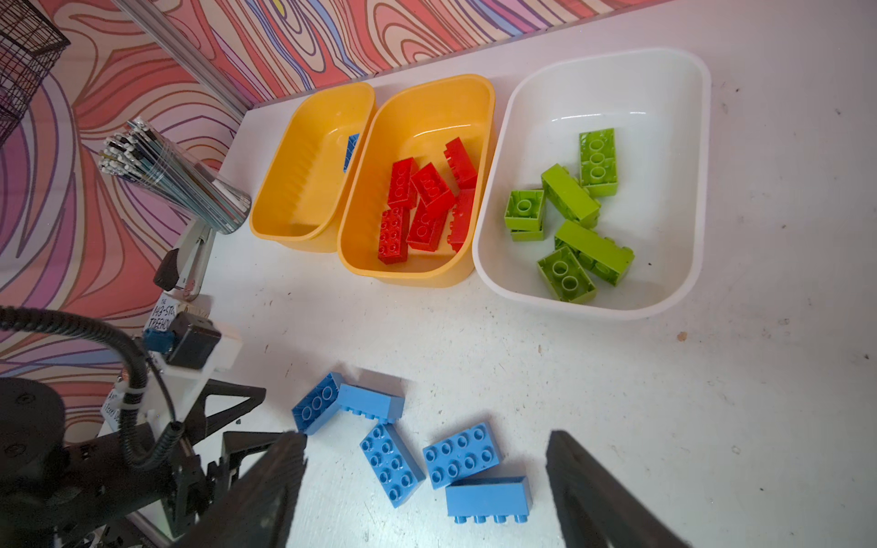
Input: Tell me: which way should the gripper move sideways to avoid the blue brick at (467, 453), left or right? Return JSON.
Output: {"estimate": "left"}
Input: can you tell me if the red lego at (436, 197) is down or up from the blue brick at (467, 453) in the picture? Return JSON.
Output: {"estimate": "up"}
Input: Determine if the red lego at (436, 197) sits right or left of the white container at (641, 92) in the picture. Return JSON.
Output: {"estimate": "left"}
Input: Determine whether a 10 cm forward translation of the gripper leaves the fingertips short of the point level with the white container at (641, 92). Return JSON.
Output: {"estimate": true}
Input: Along the gripper's pointing axis, does a displacement of 57 cm bring the fingertips beyond the plane level with the red lego at (436, 197)? Return JSON.
Output: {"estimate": true}
Input: In the image, should the blue brick at (467, 453) move up or down to reach the white container at (641, 92)? Return JSON.
Output: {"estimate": "up"}
